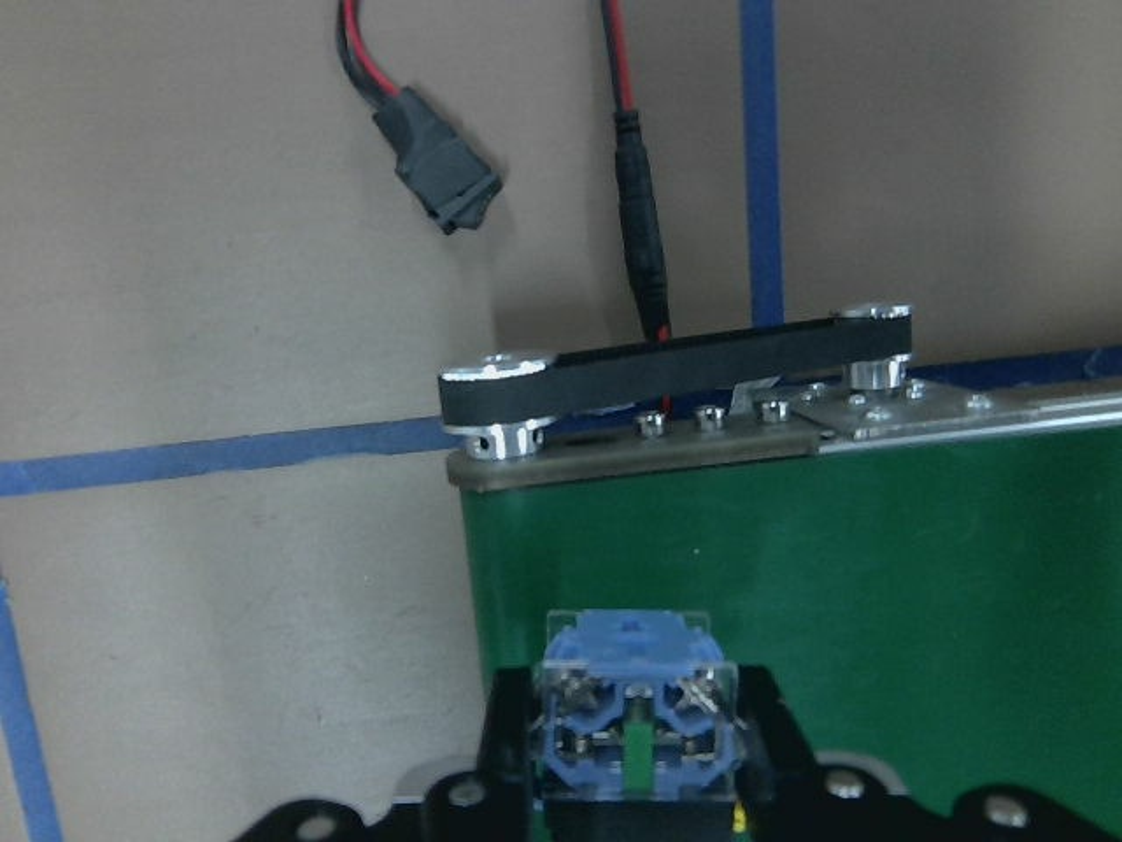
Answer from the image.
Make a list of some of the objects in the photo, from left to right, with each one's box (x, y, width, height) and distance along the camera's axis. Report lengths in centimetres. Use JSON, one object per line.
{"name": "black cable connector", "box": [373, 88, 128, 147], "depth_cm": 21.7}
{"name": "black cable connector", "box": [615, 111, 55, 231], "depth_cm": 23.3}

